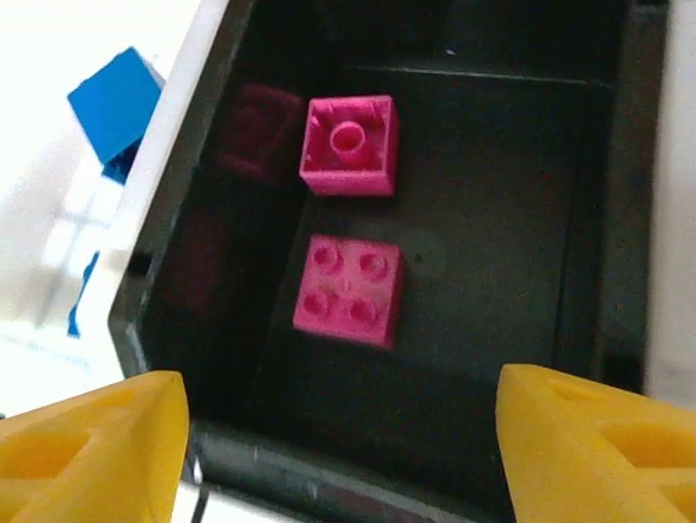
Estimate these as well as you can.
(1) Point to the black bin, then give the depth in centimeters.
Solution: (632,135), 11.9 cm
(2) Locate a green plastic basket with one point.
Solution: Green plastic basket not found.
